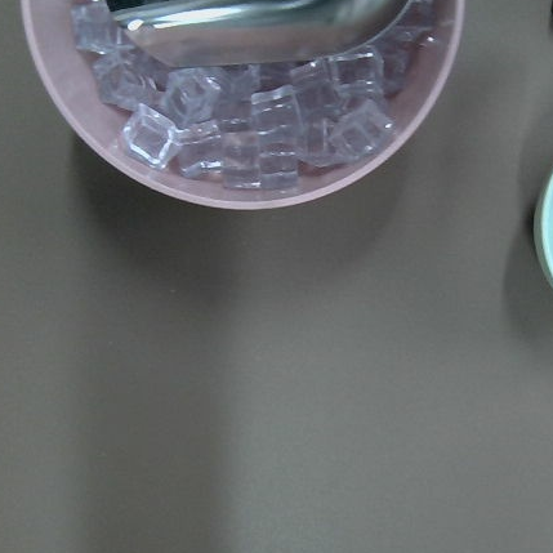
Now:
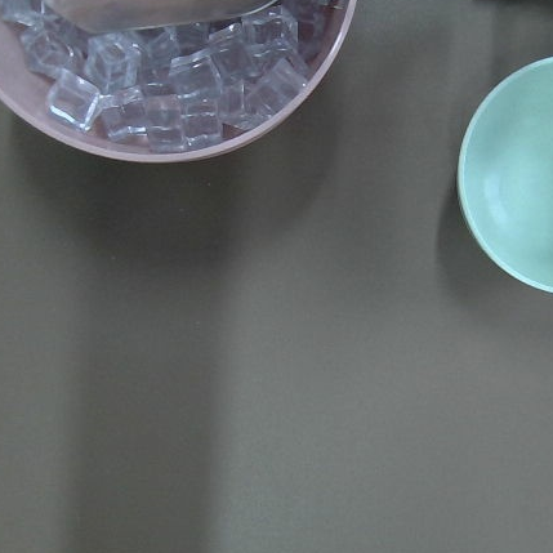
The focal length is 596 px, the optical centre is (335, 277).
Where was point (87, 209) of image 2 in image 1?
[147, 239]
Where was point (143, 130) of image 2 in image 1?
[217, 166]
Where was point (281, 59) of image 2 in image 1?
[369, 100]
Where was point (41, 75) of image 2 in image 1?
[113, 106]
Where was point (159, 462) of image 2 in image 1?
[215, 500]
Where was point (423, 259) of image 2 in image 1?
[490, 299]
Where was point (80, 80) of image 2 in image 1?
[155, 114]
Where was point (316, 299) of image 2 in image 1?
[380, 338]
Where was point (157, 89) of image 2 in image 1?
[235, 126]
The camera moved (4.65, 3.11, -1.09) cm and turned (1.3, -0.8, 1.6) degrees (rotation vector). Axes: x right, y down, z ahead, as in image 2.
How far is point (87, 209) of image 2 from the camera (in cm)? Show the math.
In image 1: (147, 239)
Lens distortion: small
Without the rotation = (147, 239) rotated by (-1.3, 0.8, -1.6) degrees = (156, 258)
Parallax in x = 156 - 87 = 69 px
Pixels from centre = 156 - 335 = -179 px
Depth = (focal length * move right - pixels from centre * move ahead) / parallax = (596 * 4.65 - (-179) * (-1.09)) / 69 = (2771.4 - 195.11) / 69 = 2576.29 / 69 = 37.3 cm
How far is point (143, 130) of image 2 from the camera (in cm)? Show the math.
In image 1: (217, 166)
Lens distortion: small
Without the rotation = (217, 166) rotated by (-1.3, 0.8, -1.6) degrees = (223, 183)
Parallax in x = 223 - 143 = 80 px
Pixels from centre = 223 - 335 = -112 px
Depth = (focal length * move right - pixels from centre * move ahead) / parallax = (596 * 4.65 - (-112) * (-1.09)) / 80 = (2771.4 - 122.08) / 80 = 2649.32 / 80 = 33.1 cm
